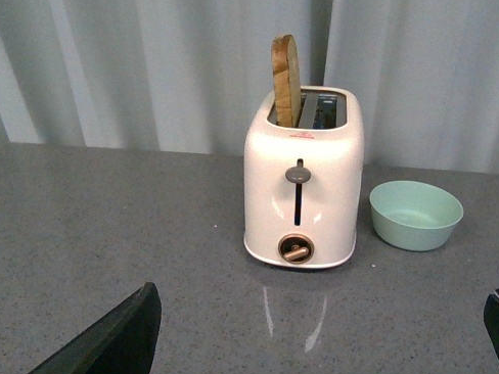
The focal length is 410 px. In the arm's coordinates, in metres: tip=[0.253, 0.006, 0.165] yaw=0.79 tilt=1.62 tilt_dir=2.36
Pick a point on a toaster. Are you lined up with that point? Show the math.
Toaster: at (303, 193)
Spot straight below the gripper: below the image
Offset right in the image ≈ 0.015 m
Offset up in the image ≈ 0.291 m
Image right, in the arm's axes = (cos(yaw), sin(yaw)) = (cos(0.79), sin(0.79)) = (0.704, 0.710)
Image up, in the arm's axes = (-sin(yaw), cos(yaw)) = (-0.710, 0.704)
Move = offset right × image right + offset up × image up = 0.015 × (0.704, 0.710) + 0.291 × (-0.710, 0.704) = (-0.196, 0.216) m
Target = tip + move = (0.253, 0.006) + (-0.196, 0.216) = (0.057, 0.222) m
Distance to move = √((-0.196)² + 0.216²) = 0.292 m
Lined up (within 0.02 m)? 0.292 ≥ 0.02, so no
